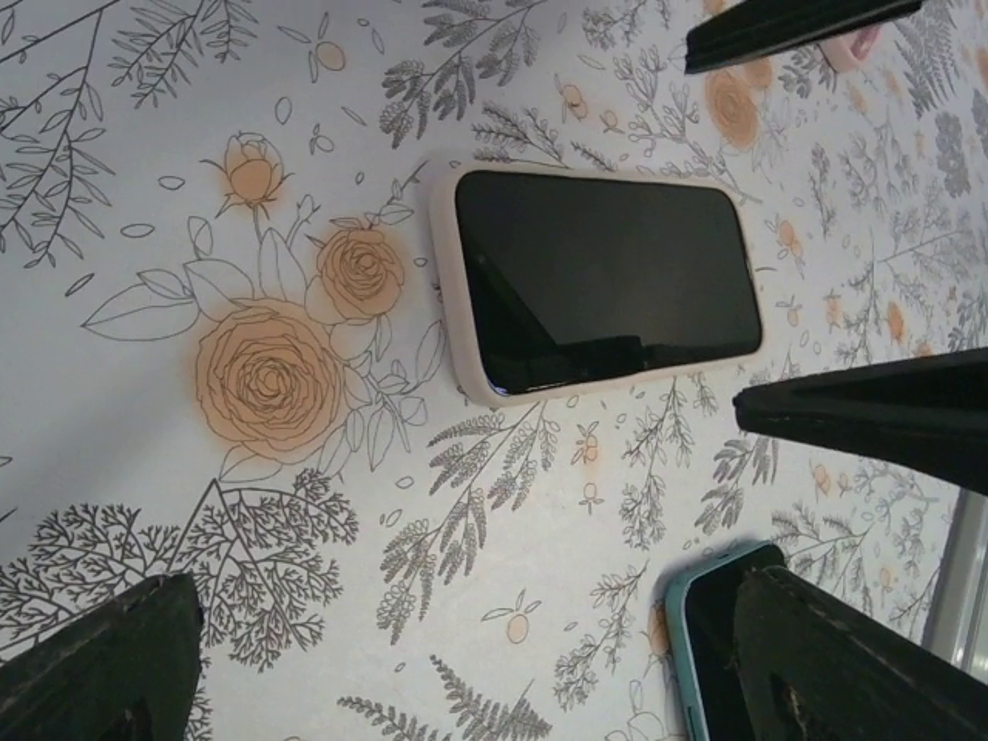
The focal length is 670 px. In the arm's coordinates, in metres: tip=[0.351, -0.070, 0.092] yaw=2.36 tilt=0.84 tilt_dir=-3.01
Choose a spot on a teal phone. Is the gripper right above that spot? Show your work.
Teal phone: at (703, 587)
Spot straight below the gripper: (277, 566)
Gap right in the image: about 0.153 m
Gap up in the image: about -0.016 m
Image right, in the arm's axes = (cos(yaw), sin(yaw)) = (cos(2.36), sin(2.36)) = (-0.710, 0.704)
Image up, in the arm's axes = (-sin(yaw), cos(yaw)) = (-0.704, -0.710)
Move = gap right * image right + gap up * image up = 0.153 * (-0.710, 0.704) + (-0.016) * (-0.704, -0.710) = (-0.097, 0.119) m
Target = tip + move = (0.351, -0.070) + (-0.097, 0.119) = (0.254, 0.049) m
Length of the move = sqrt((-0.097)^2 + 0.119^2) = 0.154 m
Lined up (within 0.02 m)? 0.154 >= 0.02, so no
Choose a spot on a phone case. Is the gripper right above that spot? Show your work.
Phone case: at (466, 362)
Spot straight below the gripper: (277, 566)
Gap right in the image: about 0.052 m
Gap up in the image: about 0.056 m
Image right, in the arm's axes = (cos(yaw), sin(yaw)) = (cos(2.36), sin(2.36)) = (-0.710, 0.704)
Image up, in the arm's axes = (-sin(yaw), cos(yaw)) = (-0.704, -0.710)
Move = gap right * image right + gap up * image up = 0.052 * (-0.710, 0.704) + 0.056 * (-0.704, -0.710) = (-0.076, -0.003) m
Target = tip + move = (0.351, -0.070) + (-0.076, -0.003) = (0.275, -0.073) m
Length of the move = sqrt((-0.076)^2 + (-0.003)^2) = 0.076 m
Lined up (within 0.02 m)? 0.076 >= 0.02, so no
